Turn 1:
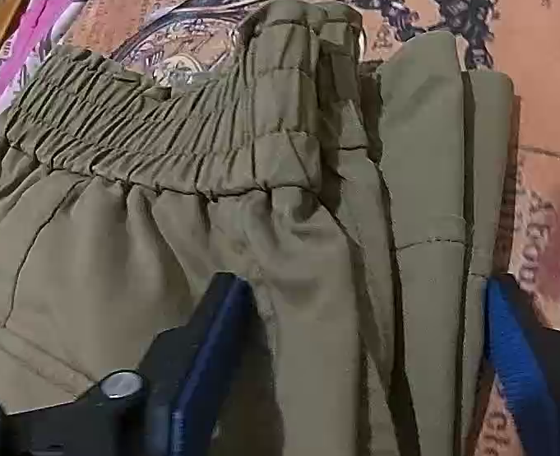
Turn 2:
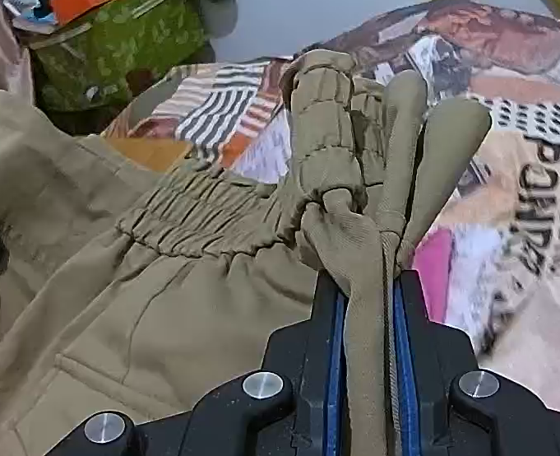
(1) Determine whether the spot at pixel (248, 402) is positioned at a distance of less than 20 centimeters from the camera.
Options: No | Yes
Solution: Yes
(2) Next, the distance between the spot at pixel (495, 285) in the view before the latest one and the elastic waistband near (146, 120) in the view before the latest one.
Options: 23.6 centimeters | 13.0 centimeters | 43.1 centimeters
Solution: 13.0 centimeters
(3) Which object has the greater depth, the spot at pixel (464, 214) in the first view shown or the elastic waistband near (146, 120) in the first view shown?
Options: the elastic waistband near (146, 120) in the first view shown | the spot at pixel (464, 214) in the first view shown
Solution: the elastic waistband near (146, 120) in the first view shown
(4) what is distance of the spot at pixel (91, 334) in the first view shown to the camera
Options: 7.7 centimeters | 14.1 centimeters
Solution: 14.1 centimeters
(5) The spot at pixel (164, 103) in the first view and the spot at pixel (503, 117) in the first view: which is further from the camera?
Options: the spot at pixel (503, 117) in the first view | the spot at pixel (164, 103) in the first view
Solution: the spot at pixel (164, 103) in the first view
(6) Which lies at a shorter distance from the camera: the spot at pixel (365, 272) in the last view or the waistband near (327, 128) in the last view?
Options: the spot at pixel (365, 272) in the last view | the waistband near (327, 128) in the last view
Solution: the spot at pixel (365, 272) in the last view
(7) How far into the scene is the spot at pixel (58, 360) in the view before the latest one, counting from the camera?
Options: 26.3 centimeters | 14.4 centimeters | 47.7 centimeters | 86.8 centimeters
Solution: 14.4 centimeters
